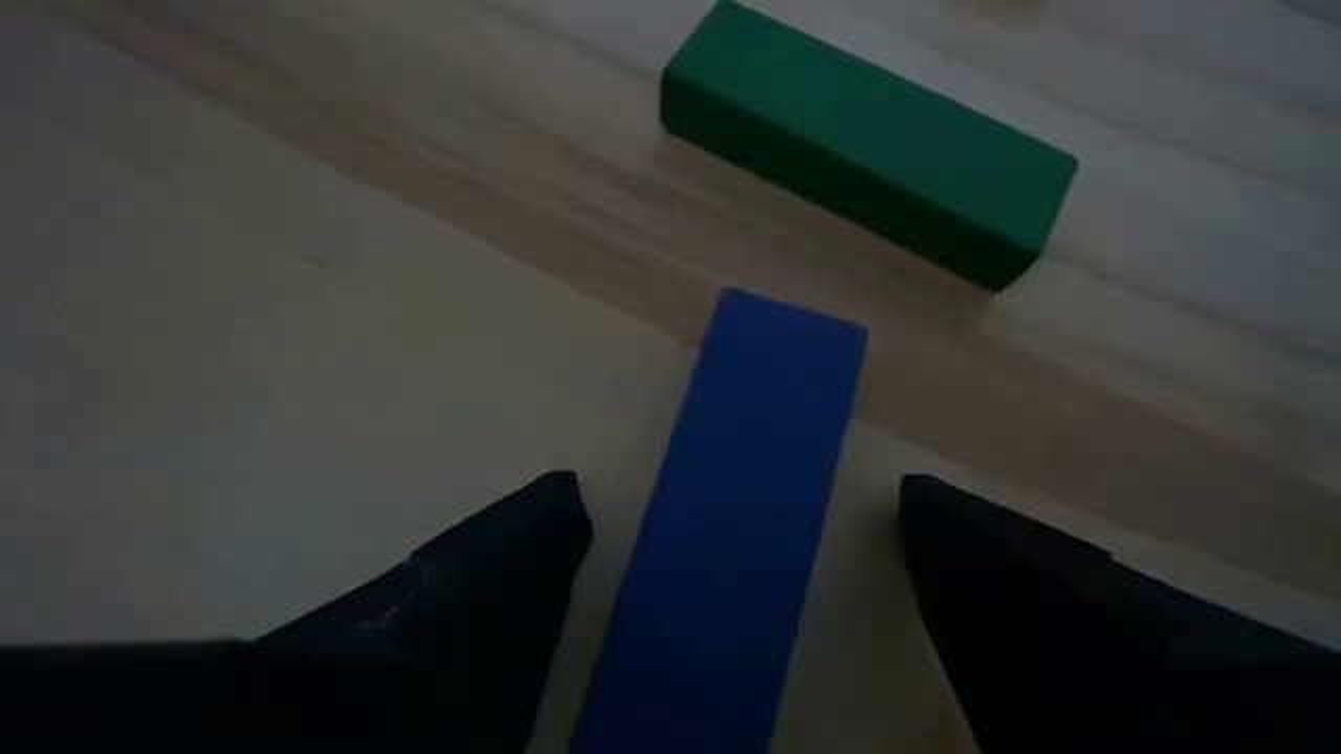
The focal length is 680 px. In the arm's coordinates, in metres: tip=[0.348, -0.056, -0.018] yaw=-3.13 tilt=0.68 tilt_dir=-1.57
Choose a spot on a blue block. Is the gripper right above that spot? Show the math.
Blue block: pixel (746, 482)
Going straight down, the gripper lands at: (742, 495)
Error right in the picture ≈ -0.001 m
Error up in the picture ≈ -0.002 m
Picture right, in the arm's axes = (cos(yaw), sin(yaw)) = (cos(-3.13), sin(-3.13)) = (-1.000, -0.012)
Picture up, in the arm's axes = (-sin(yaw), cos(yaw)) = (0.012, -1.000)
Move = error right * picture right + error up * picture up = -0.001 * (-1.000, -0.012) + (-0.002) * (0.012, -1.000) = (0.001, 0.002) m
Target = tip + move = (0.348, -0.056) + (0.001, 0.002) = (0.349, -0.054) m
Length of the move = sqrt(0.001^2 + 0.002^2) = 0.002 m
Lined up (within 0.02 m)? 0.002 < 0.02, so yes
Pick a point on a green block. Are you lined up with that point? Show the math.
Green block: pixel (870, 137)
Going straight down, the gripper lands at: (742, 495)
Error right in the picture ≈ 0.022 m
Error up in the picture ≈ 0.056 m
Picture right, in the arm's axes = (cos(yaw), sin(yaw)) = (cos(-3.13), sin(-3.13)) = (-1.000, -0.012)
Picture up, in the arm's axes = (-sin(yaw), cos(yaw)) = (0.012, -1.000)
Move = error right * picture right + error up * picture up = 0.022 * (-1.000, -0.012) + 0.056 * (0.012, -1.000) = (-0.021, -0.056) m
Target = tip + move = (0.348, -0.056) + (-0.021, -0.056) = (0.327, -0.112) m
Length of the move = sqrt((-0.021)^2 + (-0.056)^2) = 0.060 m
Lined up (within 0.02 m)? 0.060 >= 0.02, so no
